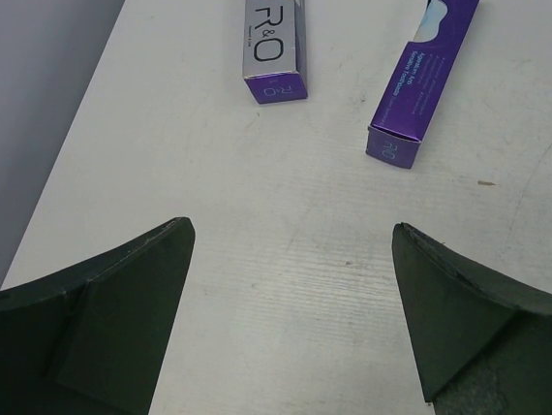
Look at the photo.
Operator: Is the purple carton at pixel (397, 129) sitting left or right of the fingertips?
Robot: right
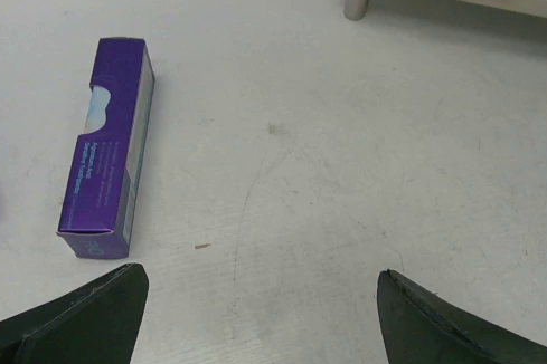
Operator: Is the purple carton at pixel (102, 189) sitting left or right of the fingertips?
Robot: left
